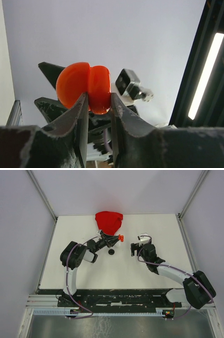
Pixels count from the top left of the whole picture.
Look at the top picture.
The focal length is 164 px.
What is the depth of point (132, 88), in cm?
29.6
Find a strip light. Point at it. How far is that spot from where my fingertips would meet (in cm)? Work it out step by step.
Where the fingertips would meet: at (99, 95), depth ~ 14.9 cm
Strip light: at (205, 76), depth ~ 211.0 cm
Forward = object depth - fingertip depth = 211.0 - 14.9 = 196.1 cm
Right of the fingertips ~ 134.7 cm
Down from the fingertips ~ 1.5 cm
Distance = sqrt(forward**2 + right**2 + down**2) = sqrt(196.1**2 + 134.7**2 + 1.5**2) = 237.9 cm
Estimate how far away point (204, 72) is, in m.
2.147
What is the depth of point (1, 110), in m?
0.486
